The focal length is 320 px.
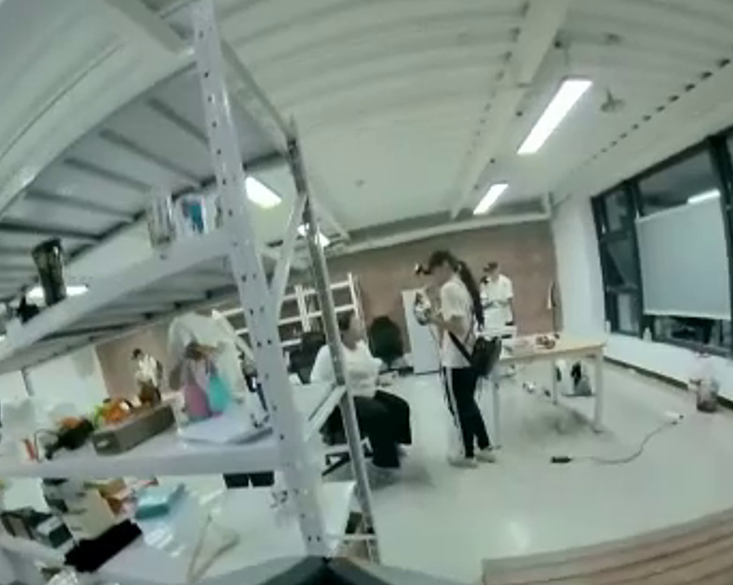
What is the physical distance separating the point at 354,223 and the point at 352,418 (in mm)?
4414

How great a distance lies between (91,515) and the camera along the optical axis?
0.777 meters

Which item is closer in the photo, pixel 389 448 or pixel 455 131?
pixel 389 448

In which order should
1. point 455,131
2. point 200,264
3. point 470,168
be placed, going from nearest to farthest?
point 200,264
point 455,131
point 470,168

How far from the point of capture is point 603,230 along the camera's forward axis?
4540 millimetres

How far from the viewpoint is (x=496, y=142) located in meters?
3.273

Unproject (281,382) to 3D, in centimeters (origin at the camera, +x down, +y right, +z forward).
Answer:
(15.6, -15.1, 54.9)

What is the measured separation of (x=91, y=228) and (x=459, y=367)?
2.184m

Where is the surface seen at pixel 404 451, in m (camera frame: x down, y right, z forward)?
(1.367, 0.360, 2.618)

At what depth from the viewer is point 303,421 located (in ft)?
2.447

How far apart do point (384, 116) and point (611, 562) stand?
3.269 meters

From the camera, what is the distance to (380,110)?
269.6cm

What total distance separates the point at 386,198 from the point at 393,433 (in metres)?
3.421

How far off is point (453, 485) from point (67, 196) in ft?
8.319

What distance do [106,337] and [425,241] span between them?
489.6 centimetres

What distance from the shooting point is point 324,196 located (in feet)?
13.870

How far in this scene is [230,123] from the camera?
0.577 metres

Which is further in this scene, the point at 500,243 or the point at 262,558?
the point at 500,243

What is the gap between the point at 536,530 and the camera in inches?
52.48

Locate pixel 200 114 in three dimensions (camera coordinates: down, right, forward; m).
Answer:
(-0.495, -0.414, 0.800)

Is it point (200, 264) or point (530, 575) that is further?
point (530, 575)

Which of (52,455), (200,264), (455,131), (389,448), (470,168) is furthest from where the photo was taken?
(470,168)

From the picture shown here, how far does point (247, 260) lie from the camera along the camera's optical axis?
1.830 ft
